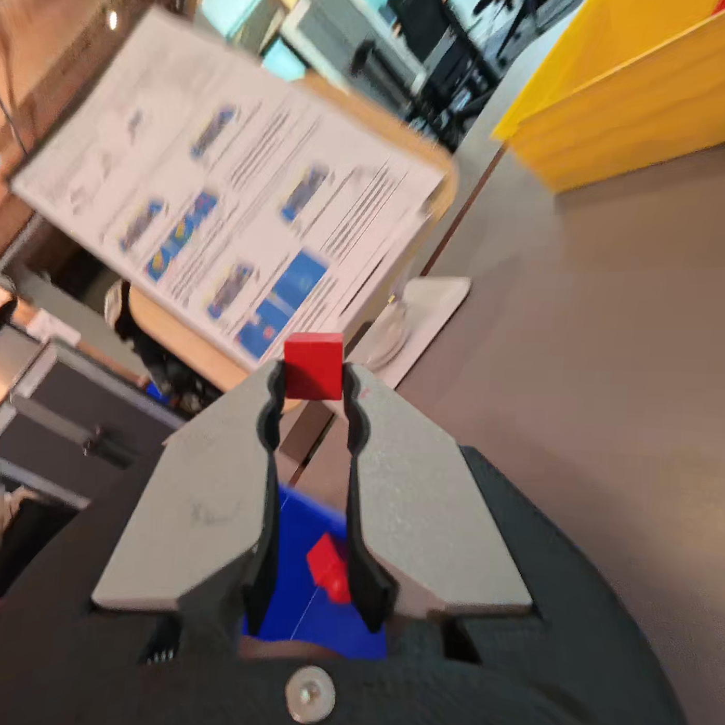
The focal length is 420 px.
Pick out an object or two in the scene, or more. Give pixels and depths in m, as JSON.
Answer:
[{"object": "blue box", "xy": [297, 525], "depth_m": 0.376}, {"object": "red block", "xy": [328, 570], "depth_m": 0.341}, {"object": "yellow box", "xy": [680, 82], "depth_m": 0.365}, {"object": "red cube", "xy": [313, 360], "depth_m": 0.141}]

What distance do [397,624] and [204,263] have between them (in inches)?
17.76

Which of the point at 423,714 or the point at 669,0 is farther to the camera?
the point at 669,0

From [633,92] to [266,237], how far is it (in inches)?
13.25

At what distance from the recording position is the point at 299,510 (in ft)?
1.235

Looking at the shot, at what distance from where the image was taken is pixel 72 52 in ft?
16.362

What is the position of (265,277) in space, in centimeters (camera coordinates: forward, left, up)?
(45.2, 10.9, 8.8)

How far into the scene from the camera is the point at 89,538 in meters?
0.065

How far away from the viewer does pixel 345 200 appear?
1.540 ft

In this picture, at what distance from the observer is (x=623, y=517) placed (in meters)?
0.255

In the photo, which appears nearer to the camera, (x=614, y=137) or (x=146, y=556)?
(x=146, y=556)

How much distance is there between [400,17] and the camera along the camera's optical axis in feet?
8.797

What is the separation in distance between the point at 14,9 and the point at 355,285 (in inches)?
219.14

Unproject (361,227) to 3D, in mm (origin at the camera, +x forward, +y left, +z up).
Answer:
(463, 7, 139)

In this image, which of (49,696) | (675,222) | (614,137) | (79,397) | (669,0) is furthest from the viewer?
(79,397)

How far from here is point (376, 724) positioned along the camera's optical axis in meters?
0.044

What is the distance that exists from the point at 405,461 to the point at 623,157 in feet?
1.543

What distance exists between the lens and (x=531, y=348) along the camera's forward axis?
397 millimetres
